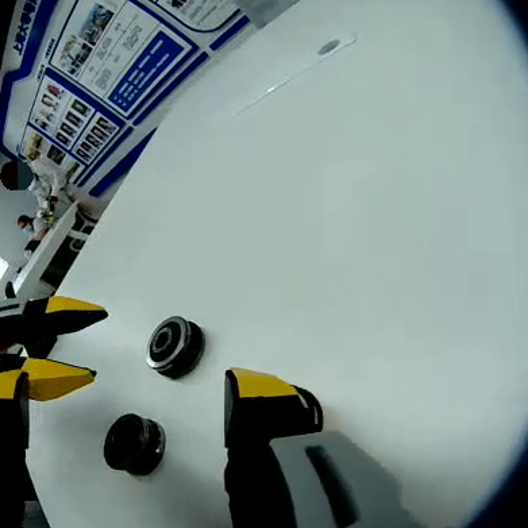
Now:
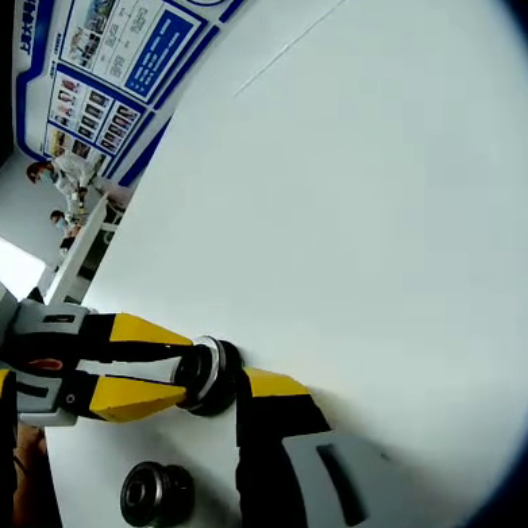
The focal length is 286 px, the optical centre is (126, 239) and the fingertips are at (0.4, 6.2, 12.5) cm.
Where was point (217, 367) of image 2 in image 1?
[184, 339]
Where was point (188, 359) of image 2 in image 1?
[162, 334]
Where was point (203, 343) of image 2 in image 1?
[174, 321]
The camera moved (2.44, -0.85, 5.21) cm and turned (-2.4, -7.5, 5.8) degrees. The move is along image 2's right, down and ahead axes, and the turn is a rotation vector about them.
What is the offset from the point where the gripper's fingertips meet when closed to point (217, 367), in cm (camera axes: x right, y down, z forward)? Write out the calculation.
Match in image 1: (184, 339)
Lens distortion: too large to triangulate
Estimated depth ≈ 12.1 cm
Right of the camera ≈ 4.3 cm
Down from the camera ≈ 6.1 cm
From the fingertips = (right, down, depth) - fingertips = (4.3, 6.1, 12.1) - (0.4, 6.2, 12.5) = (3.9, -0.1, -0.4) cm
If I closed now, would that point be between the fingertips? maybe
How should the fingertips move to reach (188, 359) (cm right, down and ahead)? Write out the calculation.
Match in image 1: (162, 334)
Lens distortion: too large to triangulate
Estimated depth ≈ 14.2 cm
Right of the camera ≈ 3.3 cm
Down from the camera ≈ 6.5 cm
From the fingertips = (right, down, depth) - fingertips = (3.3, 6.5, 14.2) - (0.4, 6.2, 12.5) = (2.9, 0.3, 1.7) cm
If I closed now, would that point be between the fingertips? no
